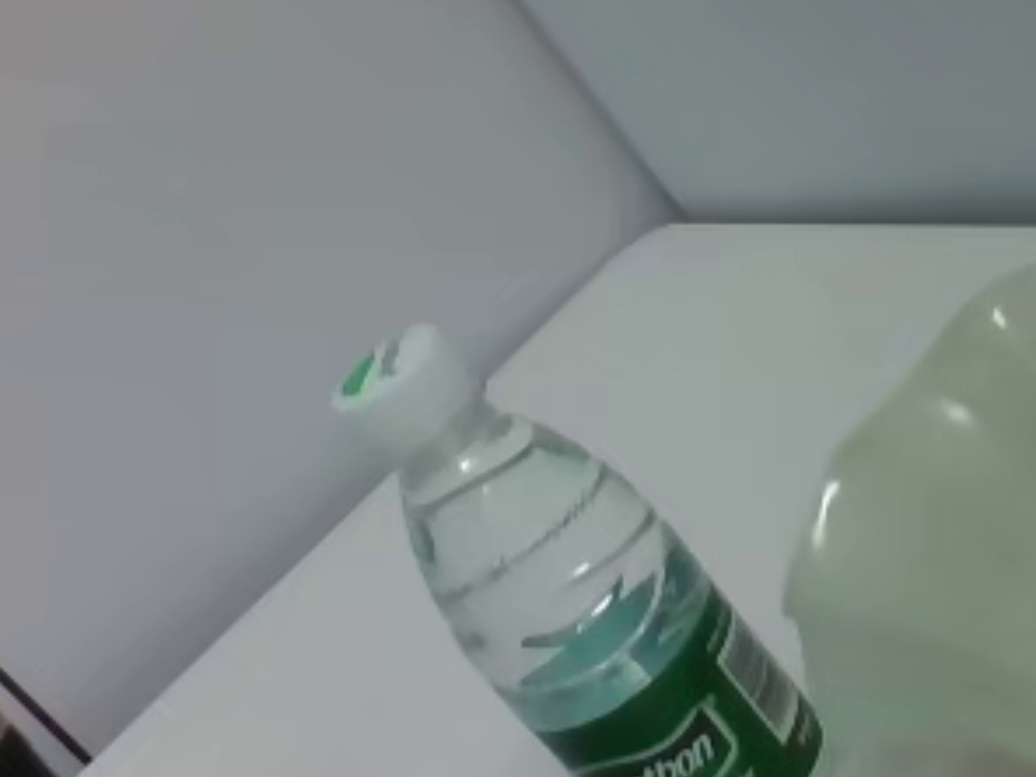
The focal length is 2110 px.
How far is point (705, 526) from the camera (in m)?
0.74
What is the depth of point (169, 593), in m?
0.95
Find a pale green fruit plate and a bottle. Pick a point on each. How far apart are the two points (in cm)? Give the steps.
Pale green fruit plate: at (953, 600), depth ~ 57.4 cm
Bottle: at (565, 589), depth ~ 50.7 cm
Difference across the image ~ 10.0 cm
Depth difference = 57.4 - 50.7 = 6.7 cm
Straight-line distance = sqrt(difference across the image**2 + depth difference**2) = sqrt(10.0**2 + 6.7**2) = 12.0 cm
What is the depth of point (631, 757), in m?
0.52
